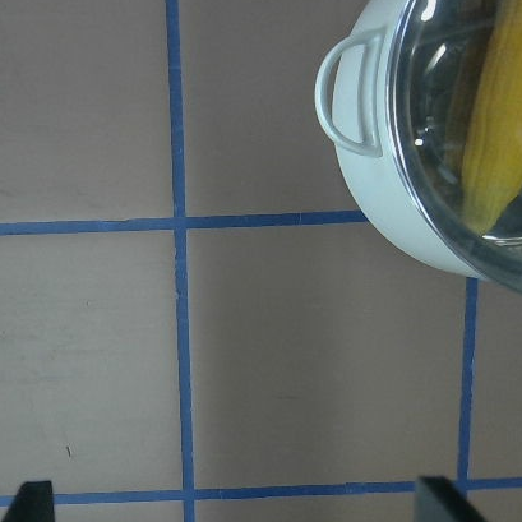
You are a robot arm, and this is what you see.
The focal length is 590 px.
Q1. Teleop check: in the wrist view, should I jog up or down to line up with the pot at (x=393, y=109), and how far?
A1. Up by 136 millimeters

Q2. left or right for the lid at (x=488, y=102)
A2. Right

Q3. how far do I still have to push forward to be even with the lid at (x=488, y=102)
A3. Approx. 246 millimeters

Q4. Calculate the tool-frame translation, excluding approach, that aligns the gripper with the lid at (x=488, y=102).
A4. Right by 189 millimeters; up by 150 millimeters

